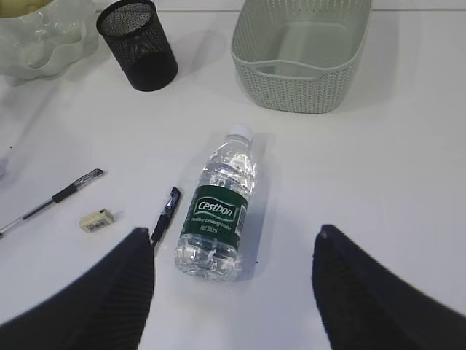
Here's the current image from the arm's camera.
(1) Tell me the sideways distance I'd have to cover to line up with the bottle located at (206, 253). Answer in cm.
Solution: Best guess: 2.0 centimetres left.
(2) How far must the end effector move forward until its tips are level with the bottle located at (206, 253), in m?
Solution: About 0.171 metres along the axis.
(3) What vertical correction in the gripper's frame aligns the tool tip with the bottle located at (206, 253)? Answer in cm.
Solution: The gripper should go 14.4 centimetres down.
